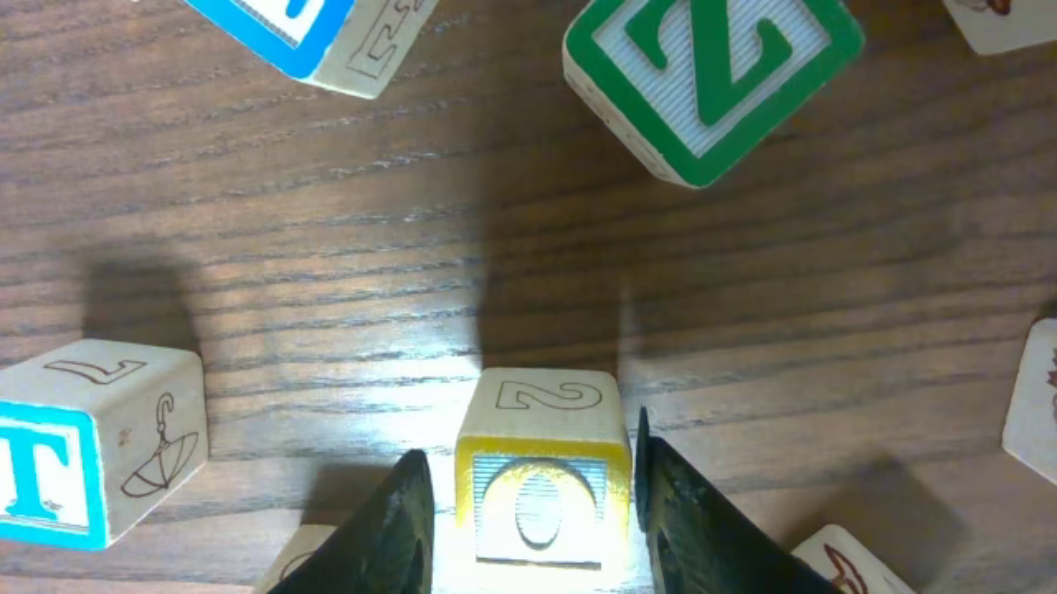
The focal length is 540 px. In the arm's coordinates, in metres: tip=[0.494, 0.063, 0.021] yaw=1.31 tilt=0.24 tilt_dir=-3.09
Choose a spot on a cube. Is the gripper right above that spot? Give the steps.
Cube: pixel (540, 446)
Where the gripper would land: (521, 491)
Offset right in the image ≈ 0.003 m
Offset up in the image ≈ 0.011 m
Image right, in the arm's axes = (cos(yaw), sin(yaw)) = (cos(1.31), sin(1.31)) = (0.258, 0.966)
Image up, in the arm's axes = (-sin(yaw), cos(yaw)) = (-0.966, 0.258)
Move = offset right × image right + offset up × image up = 0.003 × (0.258, 0.966) + 0.011 × (-0.966, 0.258) = (-0.010, 0.006) m
Goal = tip + move = (0.494, 0.063) + (-0.010, 0.006) = (0.484, 0.069) m
Distance to move = √((-0.010)² + 0.006²) = 0.012 m
Lined up (within 0.02 m)? 0.012 < 0.02, so yes
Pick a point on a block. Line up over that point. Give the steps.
Block: pixel (104, 444)
Where the gripper would land: (521, 491)
Offset right in the image ≈ -0.077 m
Offset up in the image ≈ 0.005 m
Image right, in the arm's axes = (cos(yaw), sin(yaw)) = (cos(1.31), sin(1.31)) = (0.258, 0.966)
Image up, in the arm's axes = (-sin(yaw), cos(yaw)) = (-0.966, 0.258)
Move = offset right × image right + offset up × image up = -0.077 × (0.258, 0.966) + 0.005 × (-0.966, 0.258) = (-0.025, -0.073) m
Goal = tip + move = (0.494, 0.063) + (-0.025, -0.073) = (0.469, -0.010) m
Distance to move = √((-0.025)² + (-0.073)²) = 0.077 m
Already lined up (within 0.02 m)? 0.077 ≥ 0.02, so no
